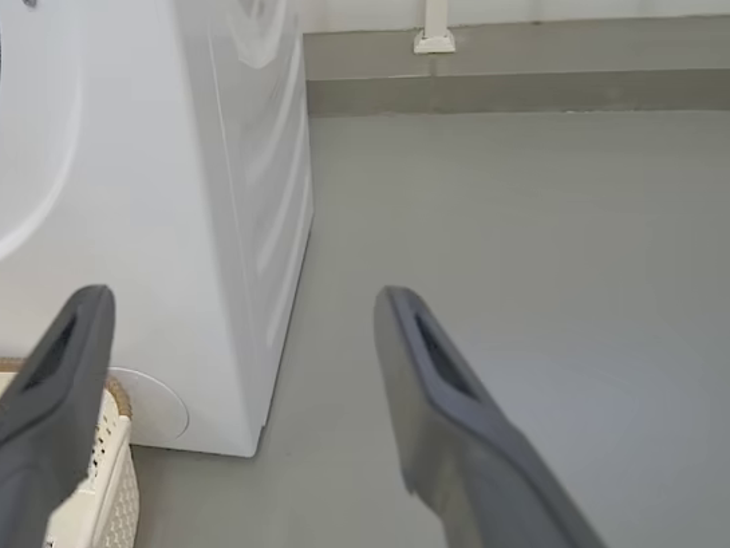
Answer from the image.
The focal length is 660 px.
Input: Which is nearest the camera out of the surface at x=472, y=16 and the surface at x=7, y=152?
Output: The surface at x=7, y=152.
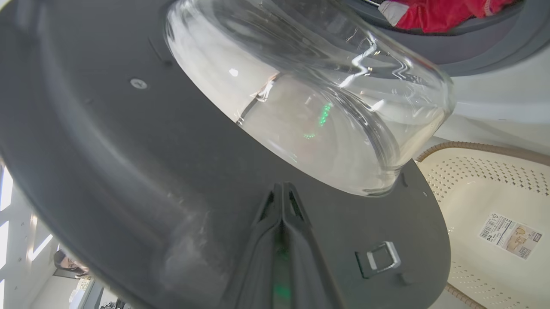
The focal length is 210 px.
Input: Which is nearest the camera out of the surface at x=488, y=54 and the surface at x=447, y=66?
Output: The surface at x=488, y=54.
